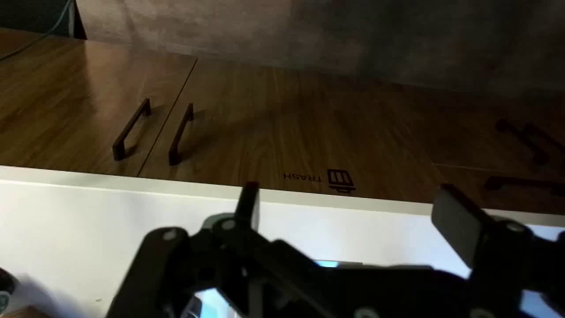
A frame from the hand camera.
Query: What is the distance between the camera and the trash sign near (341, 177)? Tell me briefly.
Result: Estimated at 69.3 centimetres.
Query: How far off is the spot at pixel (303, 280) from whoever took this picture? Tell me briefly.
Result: The spot at pixel (303, 280) sits about 8.2 centimetres away.
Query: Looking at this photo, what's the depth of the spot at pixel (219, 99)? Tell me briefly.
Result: The camera is 91.8 centimetres from the spot at pixel (219, 99).
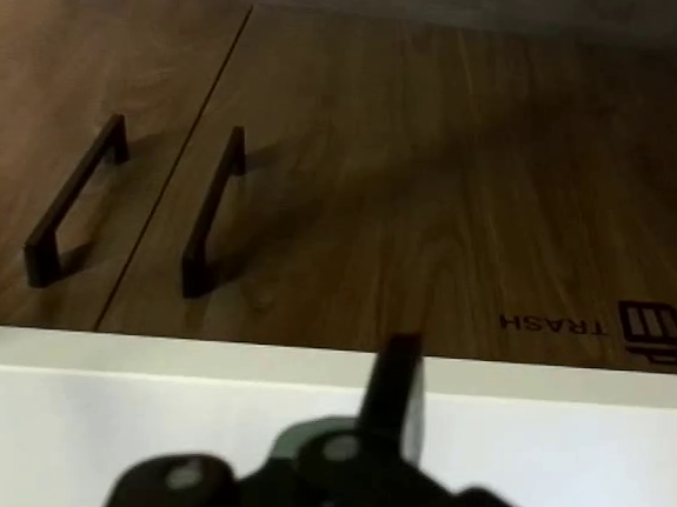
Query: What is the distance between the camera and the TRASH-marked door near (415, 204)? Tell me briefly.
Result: Estimated at 77.2 centimetres.
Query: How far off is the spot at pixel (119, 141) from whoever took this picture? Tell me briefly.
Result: The spot at pixel (119, 141) sits about 81.0 centimetres away.
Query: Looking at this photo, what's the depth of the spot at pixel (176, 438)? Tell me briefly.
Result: The camera is 59.7 centimetres from the spot at pixel (176, 438).
